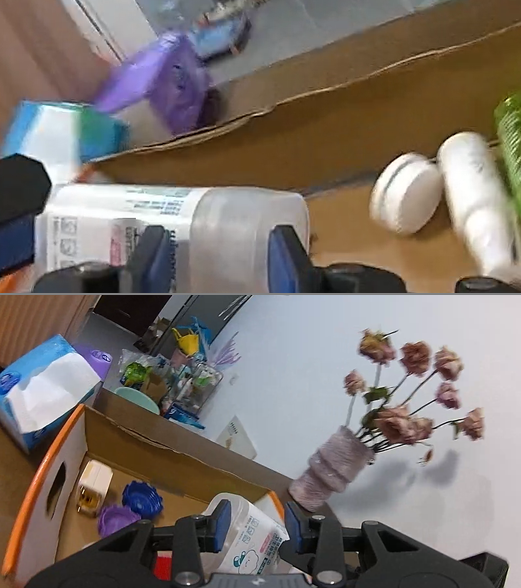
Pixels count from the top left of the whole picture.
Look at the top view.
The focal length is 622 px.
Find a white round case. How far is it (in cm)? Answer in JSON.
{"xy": [404, 191], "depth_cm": 29.3}
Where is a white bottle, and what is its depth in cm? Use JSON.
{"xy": [479, 202], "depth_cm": 26.7}
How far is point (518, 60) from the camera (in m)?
0.303
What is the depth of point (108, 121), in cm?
46.0
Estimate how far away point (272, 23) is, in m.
3.175
